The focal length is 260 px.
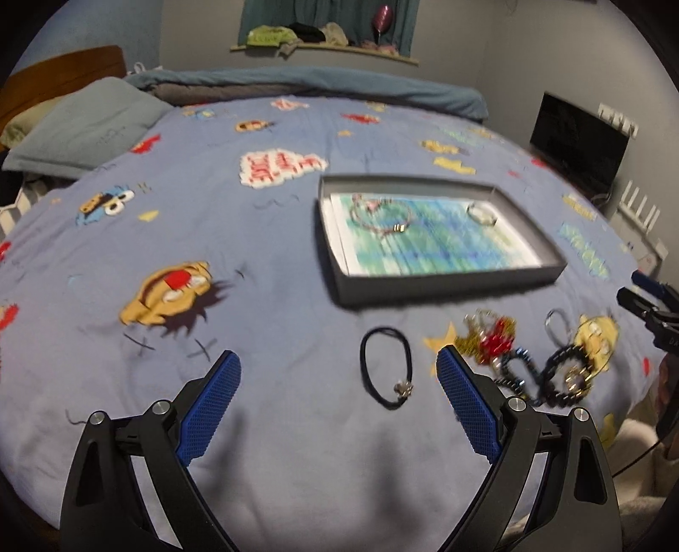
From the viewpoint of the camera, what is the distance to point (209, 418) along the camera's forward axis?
74 mm

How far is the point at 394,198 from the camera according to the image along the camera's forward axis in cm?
35.5

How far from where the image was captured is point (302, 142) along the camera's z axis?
19.57 inches

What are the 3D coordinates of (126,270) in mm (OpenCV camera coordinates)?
(-234, -12, 217)

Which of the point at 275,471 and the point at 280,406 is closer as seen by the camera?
the point at 275,471

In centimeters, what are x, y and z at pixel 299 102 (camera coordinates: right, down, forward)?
(-15.6, -68.8, 83.3)

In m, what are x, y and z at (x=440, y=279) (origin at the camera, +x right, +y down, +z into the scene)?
(0.085, -0.001, 0.210)

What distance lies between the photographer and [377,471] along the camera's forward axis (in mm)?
138

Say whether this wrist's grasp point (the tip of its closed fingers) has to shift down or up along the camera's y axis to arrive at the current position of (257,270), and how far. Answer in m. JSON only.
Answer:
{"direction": "up", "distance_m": 0.045}

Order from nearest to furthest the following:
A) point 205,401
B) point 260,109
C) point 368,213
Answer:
1. point 205,401
2. point 368,213
3. point 260,109

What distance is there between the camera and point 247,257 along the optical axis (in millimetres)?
252

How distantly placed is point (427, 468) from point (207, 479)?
0.147 meters

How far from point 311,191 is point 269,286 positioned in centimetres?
17.9

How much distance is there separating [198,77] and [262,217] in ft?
3.580

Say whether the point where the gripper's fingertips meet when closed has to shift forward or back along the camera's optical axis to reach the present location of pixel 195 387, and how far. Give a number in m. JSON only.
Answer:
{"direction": "back", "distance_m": 0.054}

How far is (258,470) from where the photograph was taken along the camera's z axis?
0.409 feet

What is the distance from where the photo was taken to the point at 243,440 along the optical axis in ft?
0.442

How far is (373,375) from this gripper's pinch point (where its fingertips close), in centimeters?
6.4

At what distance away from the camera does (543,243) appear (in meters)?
0.280

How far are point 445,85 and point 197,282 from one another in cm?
146.3

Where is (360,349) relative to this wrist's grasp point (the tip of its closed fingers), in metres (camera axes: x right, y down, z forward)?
(0.016, 0.017, 0.060)

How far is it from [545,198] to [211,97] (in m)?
1.247

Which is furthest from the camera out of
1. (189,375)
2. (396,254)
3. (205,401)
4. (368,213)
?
(368,213)

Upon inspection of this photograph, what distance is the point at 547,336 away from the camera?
0.684 feet

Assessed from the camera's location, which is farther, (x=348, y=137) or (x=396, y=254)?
(x=348, y=137)

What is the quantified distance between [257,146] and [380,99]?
844 mm

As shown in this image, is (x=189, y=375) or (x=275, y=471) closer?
(x=275, y=471)
